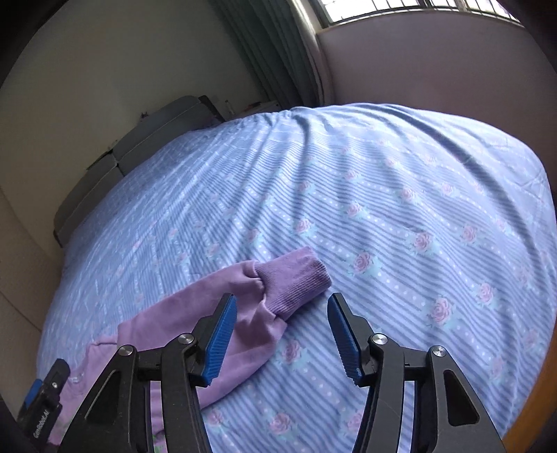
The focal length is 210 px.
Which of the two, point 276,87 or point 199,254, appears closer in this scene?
point 199,254

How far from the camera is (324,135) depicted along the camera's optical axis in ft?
1.308

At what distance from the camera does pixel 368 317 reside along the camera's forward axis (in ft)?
0.526

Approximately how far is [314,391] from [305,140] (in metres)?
0.440

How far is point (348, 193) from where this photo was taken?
26.3 cm

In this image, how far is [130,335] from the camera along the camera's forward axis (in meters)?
0.205

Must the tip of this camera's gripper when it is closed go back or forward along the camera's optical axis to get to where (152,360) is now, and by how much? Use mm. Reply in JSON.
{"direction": "back", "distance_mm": 66}

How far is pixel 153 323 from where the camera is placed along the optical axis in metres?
0.216

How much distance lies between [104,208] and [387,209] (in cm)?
153.9

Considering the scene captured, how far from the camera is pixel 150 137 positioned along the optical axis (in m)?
1.342

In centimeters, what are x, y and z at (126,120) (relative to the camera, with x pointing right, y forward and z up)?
(-142.0, 135.4, 109.7)

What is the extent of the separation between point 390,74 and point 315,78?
1.866 feet

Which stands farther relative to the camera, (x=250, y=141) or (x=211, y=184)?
(x=250, y=141)

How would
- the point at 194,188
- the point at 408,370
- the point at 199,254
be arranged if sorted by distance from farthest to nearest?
the point at 194,188 → the point at 199,254 → the point at 408,370

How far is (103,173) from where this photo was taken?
4.104ft

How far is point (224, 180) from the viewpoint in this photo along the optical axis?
440mm

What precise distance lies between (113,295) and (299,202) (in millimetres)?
395

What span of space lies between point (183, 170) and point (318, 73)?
116.3cm

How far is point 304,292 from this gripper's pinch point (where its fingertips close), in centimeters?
5.7

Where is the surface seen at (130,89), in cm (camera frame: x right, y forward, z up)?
(-138.8, 122.4, 138.7)

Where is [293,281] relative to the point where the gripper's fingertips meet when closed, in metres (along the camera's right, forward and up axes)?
(0.009, 0.062, -0.001)

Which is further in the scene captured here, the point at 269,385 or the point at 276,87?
the point at 276,87

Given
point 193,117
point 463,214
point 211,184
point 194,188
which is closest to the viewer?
point 463,214

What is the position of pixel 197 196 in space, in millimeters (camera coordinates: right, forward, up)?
(-185, 442, 95)

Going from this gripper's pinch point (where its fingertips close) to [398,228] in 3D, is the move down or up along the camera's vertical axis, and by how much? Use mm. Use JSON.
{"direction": "up", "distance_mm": 48}

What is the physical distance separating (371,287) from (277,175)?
247mm

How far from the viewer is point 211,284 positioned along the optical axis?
225 mm
